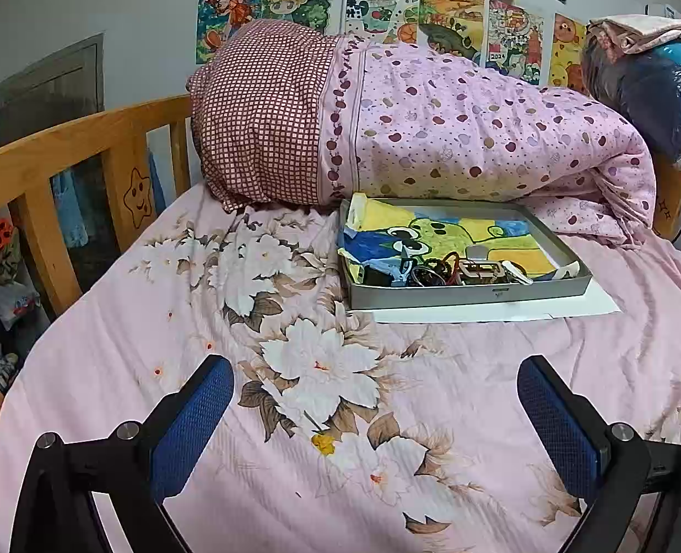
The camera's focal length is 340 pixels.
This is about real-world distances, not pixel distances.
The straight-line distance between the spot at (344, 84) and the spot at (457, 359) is 0.476 m.
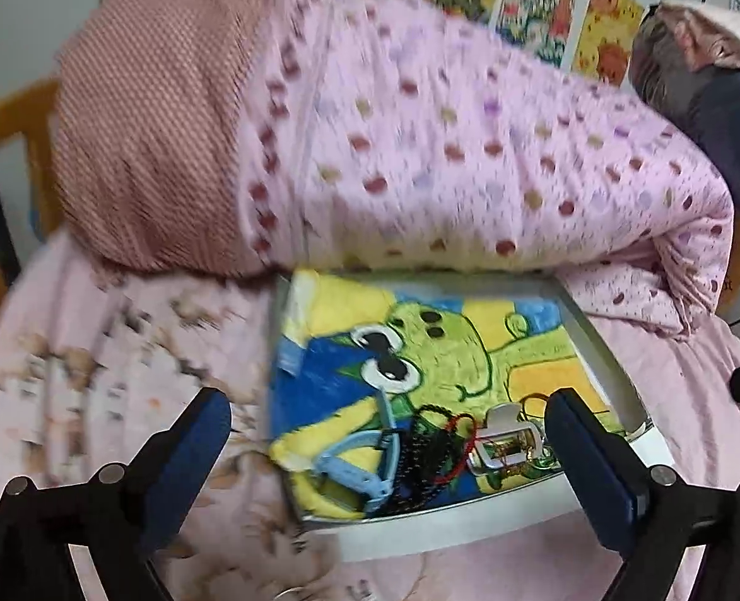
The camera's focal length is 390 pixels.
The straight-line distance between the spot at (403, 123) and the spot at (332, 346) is 0.225 m.
